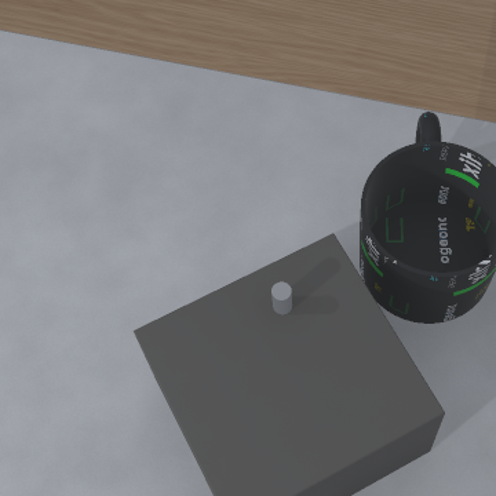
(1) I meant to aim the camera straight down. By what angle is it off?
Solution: roughly 27 deg
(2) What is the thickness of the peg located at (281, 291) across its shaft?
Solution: roughly 0.8 centimeters
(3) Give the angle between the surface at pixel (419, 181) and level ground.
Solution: roughly 88 deg
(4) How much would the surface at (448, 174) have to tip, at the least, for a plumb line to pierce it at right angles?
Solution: roughly 89 deg
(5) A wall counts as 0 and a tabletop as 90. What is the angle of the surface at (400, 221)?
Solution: roughly 90 deg
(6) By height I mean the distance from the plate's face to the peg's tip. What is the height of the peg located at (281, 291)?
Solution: roughly 1.6 centimeters
